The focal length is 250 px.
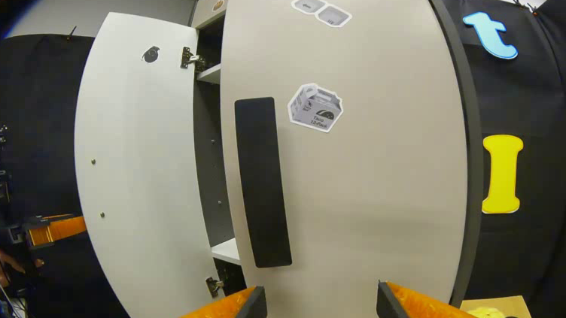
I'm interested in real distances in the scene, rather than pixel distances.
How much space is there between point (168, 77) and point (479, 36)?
3.526 ft

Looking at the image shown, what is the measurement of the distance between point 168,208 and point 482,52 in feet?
3.76

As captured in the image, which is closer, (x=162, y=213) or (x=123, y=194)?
(x=123, y=194)

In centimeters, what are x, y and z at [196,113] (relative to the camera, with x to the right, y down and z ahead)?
(-19.4, -11.8, 50.4)

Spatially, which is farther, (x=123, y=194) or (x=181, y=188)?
(x=181, y=188)

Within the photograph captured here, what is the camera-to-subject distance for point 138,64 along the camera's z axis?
0.38m

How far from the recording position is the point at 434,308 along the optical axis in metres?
0.08

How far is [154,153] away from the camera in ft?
1.37

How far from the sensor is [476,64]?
2.018 feet

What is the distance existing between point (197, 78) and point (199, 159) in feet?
0.69

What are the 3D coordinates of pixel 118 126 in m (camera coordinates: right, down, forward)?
(-0.297, -0.073, 0.356)

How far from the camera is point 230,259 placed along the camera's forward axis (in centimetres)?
44.6

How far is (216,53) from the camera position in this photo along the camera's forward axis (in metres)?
0.55

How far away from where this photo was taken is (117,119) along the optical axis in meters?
0.35

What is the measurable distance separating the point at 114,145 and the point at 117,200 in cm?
10.7

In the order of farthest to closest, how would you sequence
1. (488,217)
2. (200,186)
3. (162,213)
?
(488,217) → (200,186) → (162,213)

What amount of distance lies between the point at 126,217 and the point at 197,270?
21.0 cm

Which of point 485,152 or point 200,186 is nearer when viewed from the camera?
point 200,186

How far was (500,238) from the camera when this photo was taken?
551 millimetres

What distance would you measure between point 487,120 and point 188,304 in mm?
1079

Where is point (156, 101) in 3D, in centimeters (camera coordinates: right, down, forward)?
(-25.4, -13.3, 42.1)

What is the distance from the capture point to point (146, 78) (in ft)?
1.31

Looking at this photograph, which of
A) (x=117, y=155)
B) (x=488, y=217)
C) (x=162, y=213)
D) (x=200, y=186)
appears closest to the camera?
(x=117, y=155)
